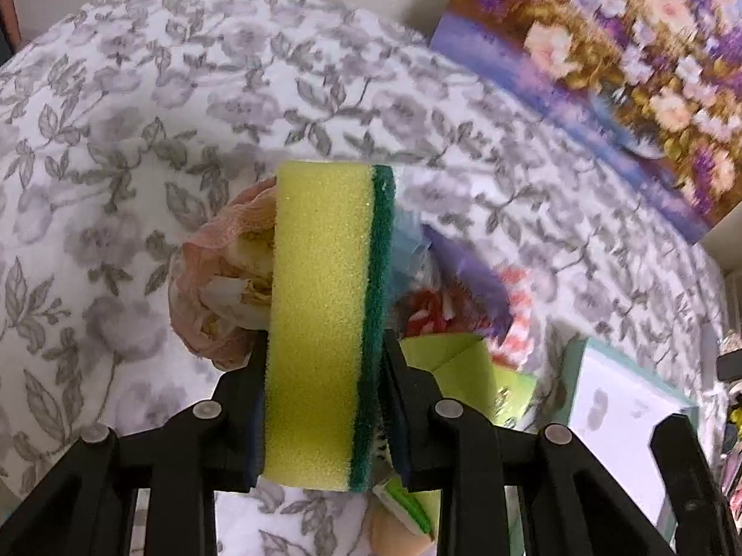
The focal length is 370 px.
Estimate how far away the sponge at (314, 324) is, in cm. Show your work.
Actual span ≈ 2.7 cm
Endpoints: (270, 322), (381, 329)
Span in pixels = √((381 − 270)² + (329 − 322)²) = 111 px
Distance from the camera = focal length × actual span ÷ span in pixels = 370 × 2.7 ÷ 111 = 9.0 cm
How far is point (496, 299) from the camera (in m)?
0.210
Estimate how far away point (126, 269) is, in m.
0.258
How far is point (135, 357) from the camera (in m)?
0.232
